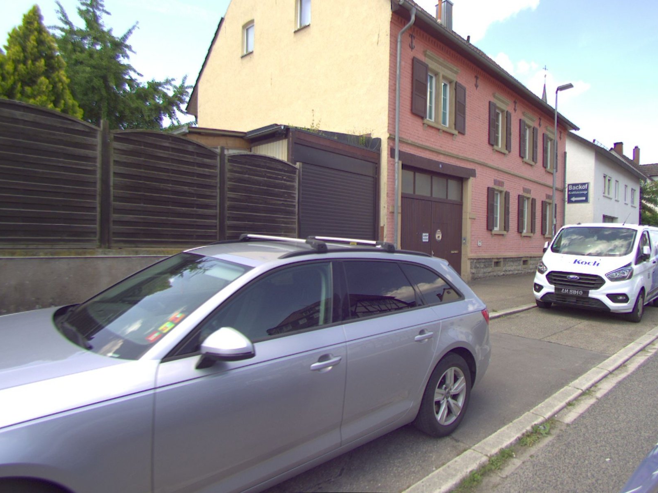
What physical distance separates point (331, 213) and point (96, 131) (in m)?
5.14

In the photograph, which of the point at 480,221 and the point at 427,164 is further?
the point at 480,221

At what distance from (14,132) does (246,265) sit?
4658 mm

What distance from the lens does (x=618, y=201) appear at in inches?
1111

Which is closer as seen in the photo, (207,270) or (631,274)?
(207,270)

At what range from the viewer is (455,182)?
46.5ft

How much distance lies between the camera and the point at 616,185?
91.5ft

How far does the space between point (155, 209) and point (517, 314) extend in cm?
714

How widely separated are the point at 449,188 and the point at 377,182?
12.4 feet

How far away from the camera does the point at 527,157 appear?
671 inches

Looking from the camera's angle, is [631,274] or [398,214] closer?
[631,274]

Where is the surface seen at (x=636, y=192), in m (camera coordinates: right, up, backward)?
(25.88, 4.39, -33.44)

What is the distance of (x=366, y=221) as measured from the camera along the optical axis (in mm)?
10486

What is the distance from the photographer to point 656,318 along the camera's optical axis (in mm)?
8191

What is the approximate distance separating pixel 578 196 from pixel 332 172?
16.5 m

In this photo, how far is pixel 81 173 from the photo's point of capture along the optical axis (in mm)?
5736

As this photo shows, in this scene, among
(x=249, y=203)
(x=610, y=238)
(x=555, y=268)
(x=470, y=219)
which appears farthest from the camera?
(x=470, y=219)

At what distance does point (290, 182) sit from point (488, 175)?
368 inches

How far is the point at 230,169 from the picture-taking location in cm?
742

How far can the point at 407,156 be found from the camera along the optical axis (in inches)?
445

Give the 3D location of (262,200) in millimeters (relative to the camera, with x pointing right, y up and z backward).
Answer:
(-1284, 861, -7967)

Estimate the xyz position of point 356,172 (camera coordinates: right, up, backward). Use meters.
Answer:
(0.69, 1.79, -10.21)

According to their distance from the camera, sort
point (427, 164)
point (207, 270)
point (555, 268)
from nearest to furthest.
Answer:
point (207, 270), point (555, 268), point (427, 164)
